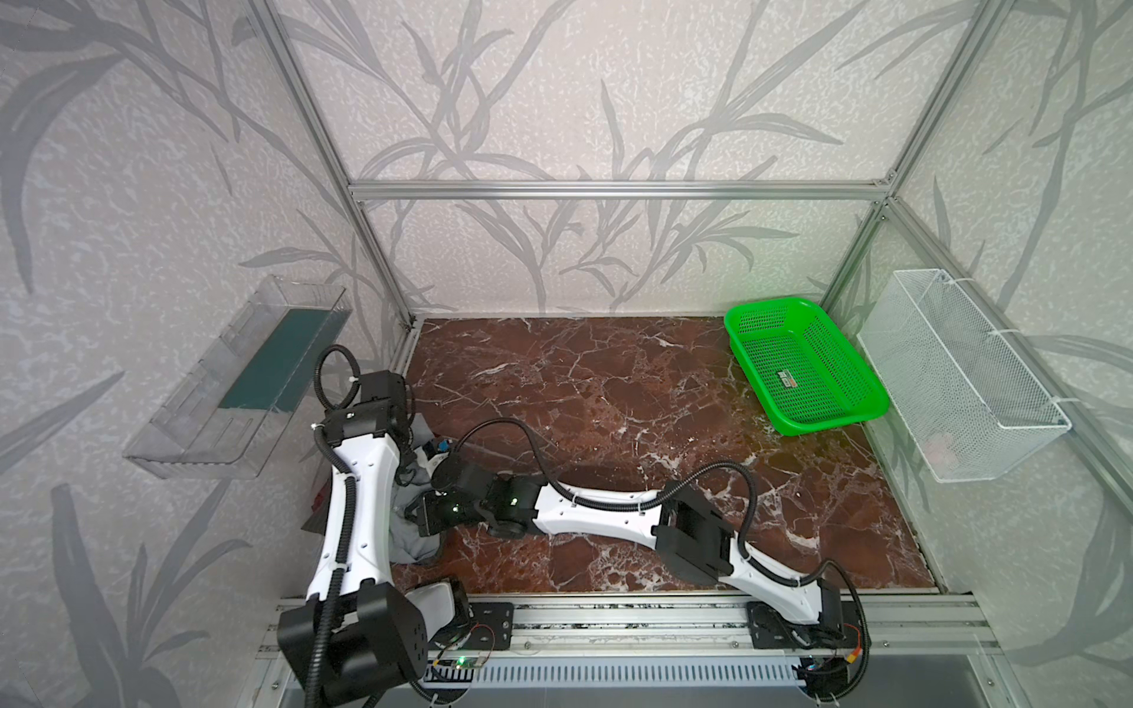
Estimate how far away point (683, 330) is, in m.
1.23
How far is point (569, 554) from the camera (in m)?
0.84
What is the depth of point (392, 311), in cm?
122.4
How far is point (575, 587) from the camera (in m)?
0.80
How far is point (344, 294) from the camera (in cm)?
77.5
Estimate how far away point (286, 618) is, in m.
0.38
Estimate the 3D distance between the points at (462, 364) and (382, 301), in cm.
28.2
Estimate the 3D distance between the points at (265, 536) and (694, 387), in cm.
92.3
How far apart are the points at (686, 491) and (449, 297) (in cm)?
94.3
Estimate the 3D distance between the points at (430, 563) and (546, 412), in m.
0.40
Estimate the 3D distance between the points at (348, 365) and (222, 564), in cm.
37.6
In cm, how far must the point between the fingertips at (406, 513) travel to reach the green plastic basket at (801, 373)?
95.6
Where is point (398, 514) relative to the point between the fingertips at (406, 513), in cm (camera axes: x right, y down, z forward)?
-0.8, -0.3, -1.5
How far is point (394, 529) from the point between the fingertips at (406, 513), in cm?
3.1
